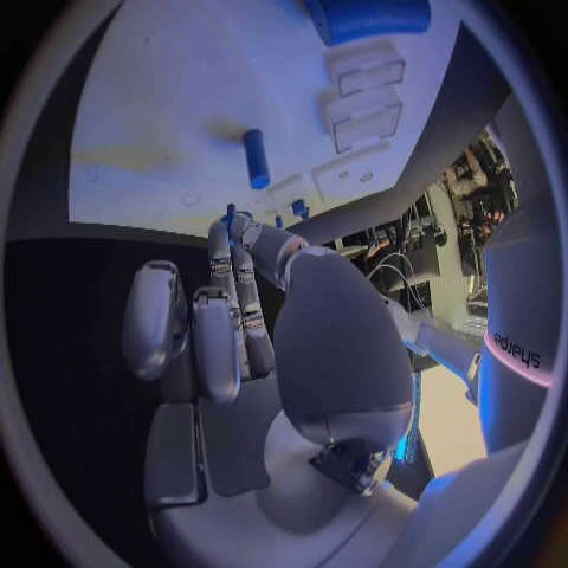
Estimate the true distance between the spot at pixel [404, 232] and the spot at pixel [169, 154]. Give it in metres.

0.915 m

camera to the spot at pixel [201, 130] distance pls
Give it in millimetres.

96 mm

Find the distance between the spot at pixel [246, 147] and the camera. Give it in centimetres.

10.8 cm

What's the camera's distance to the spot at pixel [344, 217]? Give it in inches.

16.9 in

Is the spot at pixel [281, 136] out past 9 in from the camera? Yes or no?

No

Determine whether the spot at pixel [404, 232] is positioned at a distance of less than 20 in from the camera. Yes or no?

No

